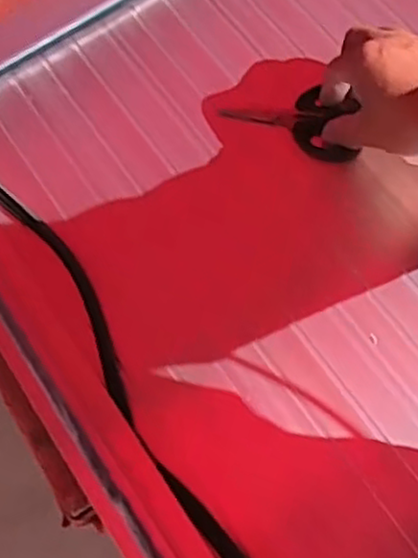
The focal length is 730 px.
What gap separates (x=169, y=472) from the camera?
47.5 cm

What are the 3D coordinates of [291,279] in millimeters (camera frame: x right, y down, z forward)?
(64, 0, 558)

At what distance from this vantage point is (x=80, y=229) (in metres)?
0.549

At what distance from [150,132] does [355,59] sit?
0.567 feet

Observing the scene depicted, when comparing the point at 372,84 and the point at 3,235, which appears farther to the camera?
the point at 3,235

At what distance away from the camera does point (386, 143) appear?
1.591ft

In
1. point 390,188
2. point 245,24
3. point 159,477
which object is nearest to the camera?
point 159,477

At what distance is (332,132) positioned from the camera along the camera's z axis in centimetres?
53.9

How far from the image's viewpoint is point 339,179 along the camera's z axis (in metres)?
0.548

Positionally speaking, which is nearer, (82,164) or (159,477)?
(159,477)

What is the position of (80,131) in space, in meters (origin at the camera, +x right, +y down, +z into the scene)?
(-0.101, -0.116, 0.577)

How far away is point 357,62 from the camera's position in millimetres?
476

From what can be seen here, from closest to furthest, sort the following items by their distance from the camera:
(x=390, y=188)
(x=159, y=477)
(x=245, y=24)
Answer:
(x=159, y=477) < (x=390, y=188) < (x=245, y=24)

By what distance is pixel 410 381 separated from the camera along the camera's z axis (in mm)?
485

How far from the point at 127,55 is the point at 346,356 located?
0.997 ft

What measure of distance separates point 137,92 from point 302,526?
349 millimetres

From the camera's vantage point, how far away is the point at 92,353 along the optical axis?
50.3 centimetres

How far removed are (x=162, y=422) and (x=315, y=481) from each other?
0.352 ft

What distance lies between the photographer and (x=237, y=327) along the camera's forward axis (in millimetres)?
559

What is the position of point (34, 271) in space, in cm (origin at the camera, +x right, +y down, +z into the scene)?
(-12.4, -0.6, 52.9)

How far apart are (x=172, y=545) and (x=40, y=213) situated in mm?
255

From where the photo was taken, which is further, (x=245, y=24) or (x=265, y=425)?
(x=245, y=24)

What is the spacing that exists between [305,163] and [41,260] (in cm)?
20.9
